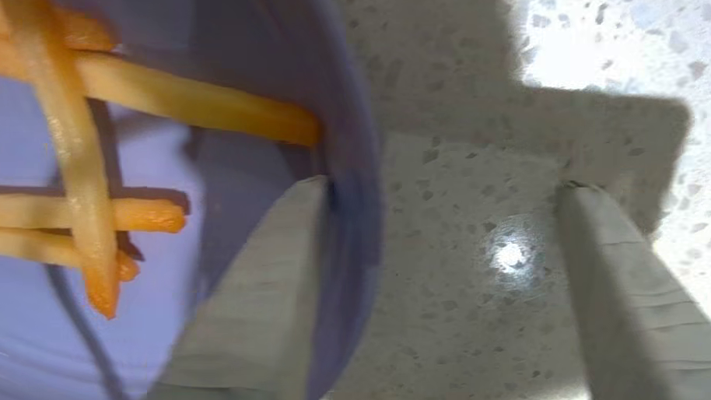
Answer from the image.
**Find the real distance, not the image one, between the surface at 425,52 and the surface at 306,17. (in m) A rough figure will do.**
Approx. 0.03 m

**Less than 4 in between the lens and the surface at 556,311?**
Nope

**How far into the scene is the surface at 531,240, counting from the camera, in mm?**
Approx. 131 mm

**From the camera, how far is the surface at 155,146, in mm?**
Approx. 139 mm

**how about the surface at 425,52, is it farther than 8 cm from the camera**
Yep

